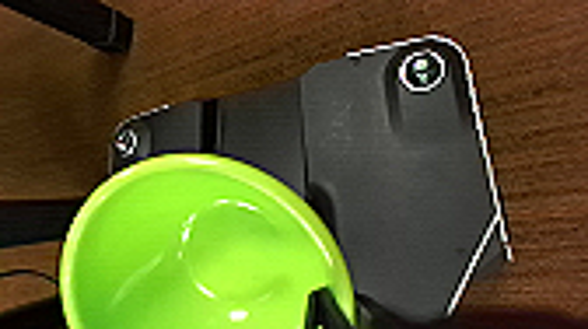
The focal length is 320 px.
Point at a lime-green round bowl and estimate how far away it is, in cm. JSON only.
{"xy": [201, 250], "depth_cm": 16.6}
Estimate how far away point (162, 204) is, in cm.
15.6
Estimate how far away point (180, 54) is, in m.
0.81
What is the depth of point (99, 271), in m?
0.15
